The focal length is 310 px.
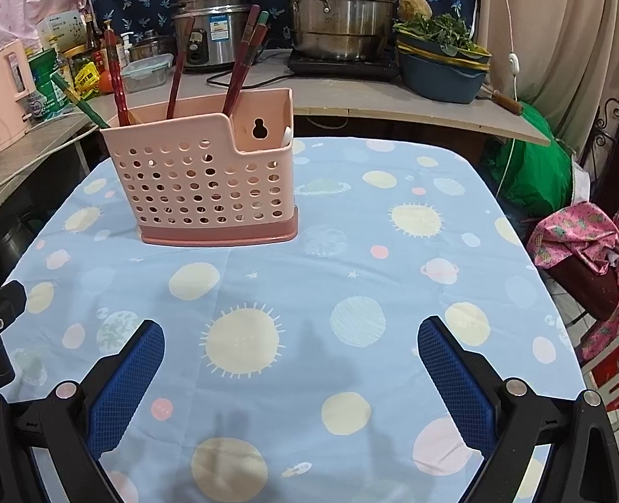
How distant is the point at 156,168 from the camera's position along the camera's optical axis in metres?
0.263

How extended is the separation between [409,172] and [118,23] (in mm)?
1242

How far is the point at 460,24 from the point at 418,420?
705 mm

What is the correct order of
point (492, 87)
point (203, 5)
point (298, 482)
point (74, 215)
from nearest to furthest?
1. point (298, 482)
2. point (74, 215)
3. point (203, 5)
4. point (492, 87)

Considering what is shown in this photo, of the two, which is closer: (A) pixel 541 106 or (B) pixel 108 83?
(B) pixel 108 83

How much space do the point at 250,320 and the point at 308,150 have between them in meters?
0.312

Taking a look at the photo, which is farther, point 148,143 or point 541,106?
point 541,106

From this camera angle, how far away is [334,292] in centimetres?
28.2

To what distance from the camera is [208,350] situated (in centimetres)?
24.2

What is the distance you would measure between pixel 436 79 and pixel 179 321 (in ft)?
2.195

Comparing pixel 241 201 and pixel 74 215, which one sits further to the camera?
pixel 74 215

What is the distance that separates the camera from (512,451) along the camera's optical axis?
47mm

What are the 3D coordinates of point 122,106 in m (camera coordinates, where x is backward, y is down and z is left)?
(-0.263, -0.152, 0.197)

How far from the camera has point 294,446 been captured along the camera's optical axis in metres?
0.189

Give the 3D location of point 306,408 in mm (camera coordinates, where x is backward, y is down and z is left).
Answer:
(-210, 115, 1)

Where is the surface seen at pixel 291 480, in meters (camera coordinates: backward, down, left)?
(-0.171, 0.156, 0.010)

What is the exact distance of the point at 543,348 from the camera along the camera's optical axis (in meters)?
0.230

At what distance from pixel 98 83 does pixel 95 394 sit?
1.014 m

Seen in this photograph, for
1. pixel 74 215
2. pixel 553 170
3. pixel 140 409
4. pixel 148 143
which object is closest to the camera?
pixel 140 409

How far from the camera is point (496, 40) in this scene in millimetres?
724

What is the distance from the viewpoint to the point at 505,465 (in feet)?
0.144

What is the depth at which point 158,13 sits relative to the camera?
2.698ft

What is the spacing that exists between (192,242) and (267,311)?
124 millimetres
